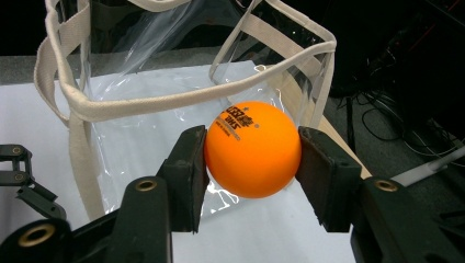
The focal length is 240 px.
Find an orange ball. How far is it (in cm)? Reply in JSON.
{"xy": [252, 149], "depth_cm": 6.9}
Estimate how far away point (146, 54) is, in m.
0.31
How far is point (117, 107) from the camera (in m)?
0.11
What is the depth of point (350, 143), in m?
1.36
